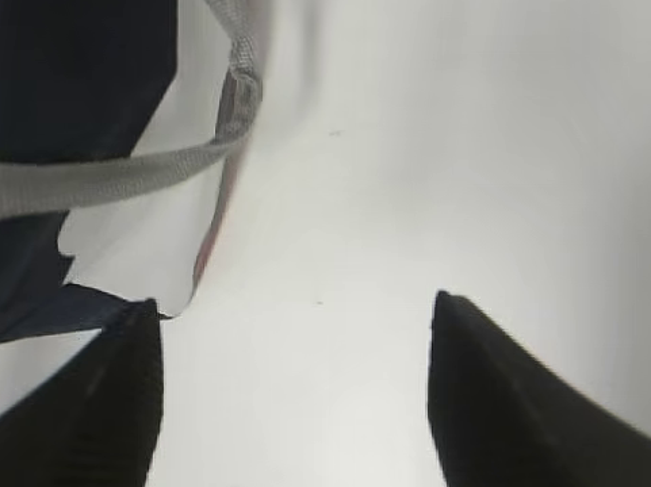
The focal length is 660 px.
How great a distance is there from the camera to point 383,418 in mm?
378

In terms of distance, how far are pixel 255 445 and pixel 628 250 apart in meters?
0.231

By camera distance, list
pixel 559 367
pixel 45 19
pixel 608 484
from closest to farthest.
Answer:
pixel 608 484 < pixel 45 19 < pixel 559 367

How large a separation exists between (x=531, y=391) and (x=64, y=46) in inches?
7.27

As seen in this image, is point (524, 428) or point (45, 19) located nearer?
point (524, 428)

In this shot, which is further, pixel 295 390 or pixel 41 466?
pixel 295 390

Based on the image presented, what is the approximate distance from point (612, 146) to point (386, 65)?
130 millimetres

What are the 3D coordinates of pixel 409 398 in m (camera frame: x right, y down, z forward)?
(0.046, 0.085, 0.376)

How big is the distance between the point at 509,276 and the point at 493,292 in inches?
0.49

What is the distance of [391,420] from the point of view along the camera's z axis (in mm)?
377

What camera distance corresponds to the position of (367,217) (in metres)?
0.384

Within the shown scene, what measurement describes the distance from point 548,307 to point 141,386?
298mm

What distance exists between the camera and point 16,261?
0.733ft

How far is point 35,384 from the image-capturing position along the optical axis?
0.417 m

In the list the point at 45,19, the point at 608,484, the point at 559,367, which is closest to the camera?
the point at 608,484

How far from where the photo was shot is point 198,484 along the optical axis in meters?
0.396

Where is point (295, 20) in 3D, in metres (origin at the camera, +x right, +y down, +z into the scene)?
(-0.018, -0.135, 0.396)

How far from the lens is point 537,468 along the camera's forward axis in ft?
0.248

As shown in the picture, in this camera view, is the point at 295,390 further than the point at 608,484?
Yes

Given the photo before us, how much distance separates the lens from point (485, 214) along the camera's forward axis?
372 mm

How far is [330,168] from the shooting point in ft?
1.276

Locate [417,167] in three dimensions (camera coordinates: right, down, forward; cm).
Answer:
(5.3, -4.4, 38.0)

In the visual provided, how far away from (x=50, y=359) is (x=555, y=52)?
351 mm
